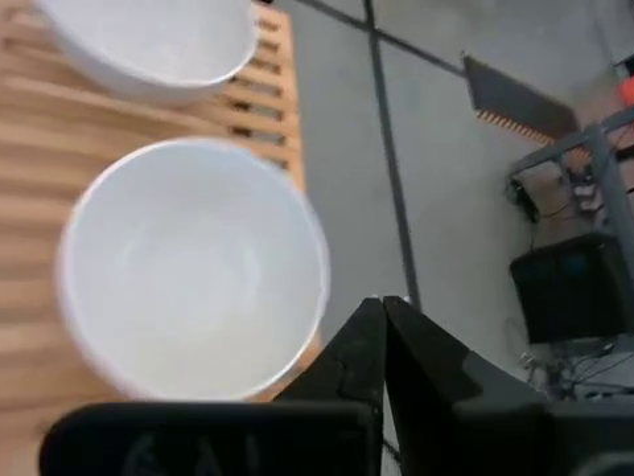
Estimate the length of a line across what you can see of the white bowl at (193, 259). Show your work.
Physical size ≈ 14.9 cm
Edges: (57, 269), (329, 269)
Size in pixels = 329 − 57 = 272 px
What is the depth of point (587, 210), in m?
2.470
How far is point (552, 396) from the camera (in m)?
2.211
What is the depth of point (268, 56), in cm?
43.2
